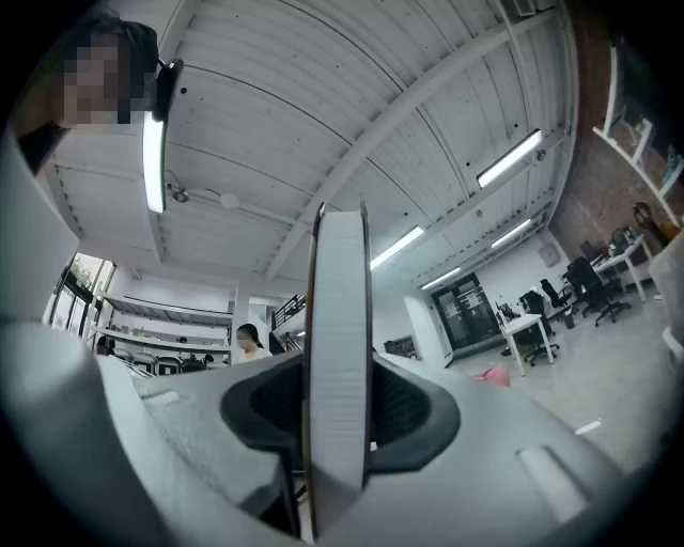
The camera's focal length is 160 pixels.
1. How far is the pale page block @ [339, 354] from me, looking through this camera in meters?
0.08
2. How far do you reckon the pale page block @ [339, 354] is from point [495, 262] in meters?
6.33
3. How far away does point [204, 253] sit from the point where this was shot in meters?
2.13
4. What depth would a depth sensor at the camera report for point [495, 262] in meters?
4.10
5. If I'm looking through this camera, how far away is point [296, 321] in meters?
5.82
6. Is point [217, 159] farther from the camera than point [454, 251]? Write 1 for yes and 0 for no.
0
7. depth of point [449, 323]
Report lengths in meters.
4.91
